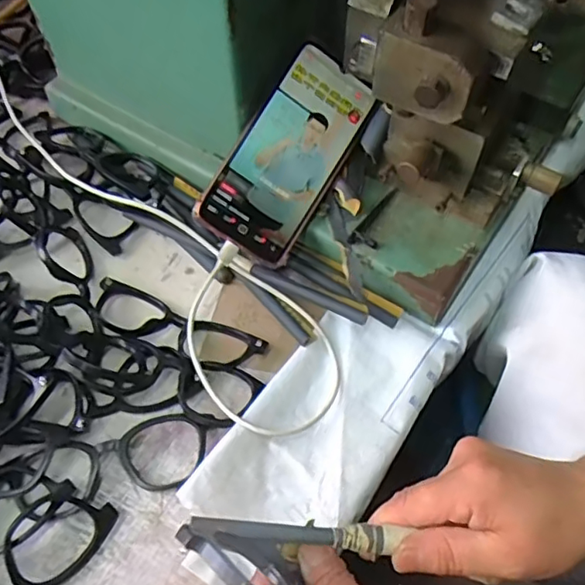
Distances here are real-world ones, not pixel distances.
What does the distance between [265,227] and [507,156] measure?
198mm

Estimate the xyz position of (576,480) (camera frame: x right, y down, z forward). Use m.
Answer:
(0.143, 0.095, 0.290)

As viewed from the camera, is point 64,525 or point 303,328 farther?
point 303,328

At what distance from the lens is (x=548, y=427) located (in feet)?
1.414

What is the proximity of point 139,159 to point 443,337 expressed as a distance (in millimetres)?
306

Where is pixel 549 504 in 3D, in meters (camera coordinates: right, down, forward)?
(0.123, 0.101, 0.275)

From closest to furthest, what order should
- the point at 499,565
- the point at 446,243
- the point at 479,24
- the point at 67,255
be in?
the point at 499,565 < the point at 479,24 < the point at 446,243 < the point at 67,255

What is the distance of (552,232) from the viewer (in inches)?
59.54

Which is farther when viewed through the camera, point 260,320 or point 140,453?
point 260,320

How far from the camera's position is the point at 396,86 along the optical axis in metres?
0.369

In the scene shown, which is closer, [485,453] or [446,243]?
[485,453]

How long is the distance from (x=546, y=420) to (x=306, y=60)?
32.6cm

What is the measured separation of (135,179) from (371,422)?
0.295 m

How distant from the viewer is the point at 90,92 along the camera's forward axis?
1.744 feet

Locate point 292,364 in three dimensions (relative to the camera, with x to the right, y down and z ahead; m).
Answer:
(0.000, 0.053, 0.423)

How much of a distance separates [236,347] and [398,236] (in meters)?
0.151

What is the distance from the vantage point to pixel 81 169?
523 mm

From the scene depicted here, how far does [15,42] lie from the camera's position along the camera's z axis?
62.4 cm

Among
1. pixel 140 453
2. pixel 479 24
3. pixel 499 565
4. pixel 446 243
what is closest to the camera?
pixel 499 565

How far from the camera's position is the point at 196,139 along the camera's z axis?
49.2 cm

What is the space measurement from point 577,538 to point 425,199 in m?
0.271

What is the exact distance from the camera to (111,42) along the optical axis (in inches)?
18.23

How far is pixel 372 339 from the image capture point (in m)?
0.443
